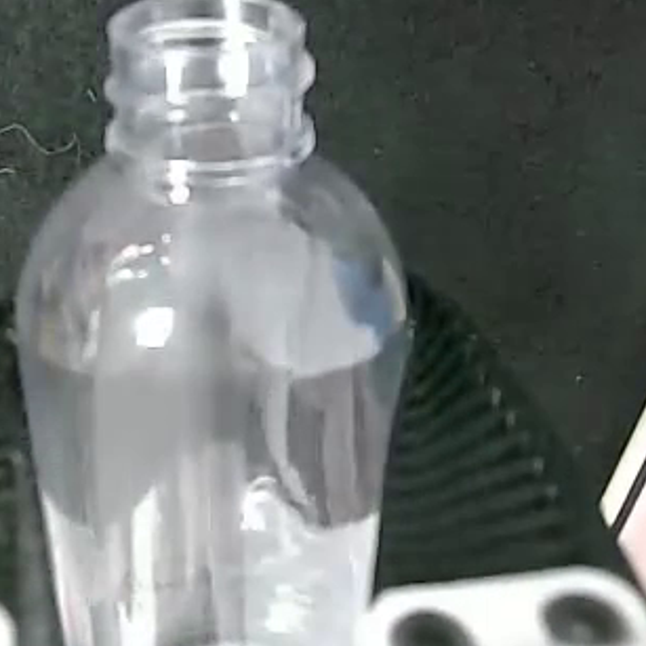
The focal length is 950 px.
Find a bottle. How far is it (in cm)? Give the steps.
Location: (215, 331)
Edges: (19, 345), (407, 345)
Apparent size = 407 - 19 = 388 px
Actual size ≈ 4.6 cm
Distance from the camera = focal length * actual size / apparent size = 950 * 4.6 / 388 = 11.3 cm
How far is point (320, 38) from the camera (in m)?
0.166
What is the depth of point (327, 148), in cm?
17.5
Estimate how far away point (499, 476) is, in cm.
9.4
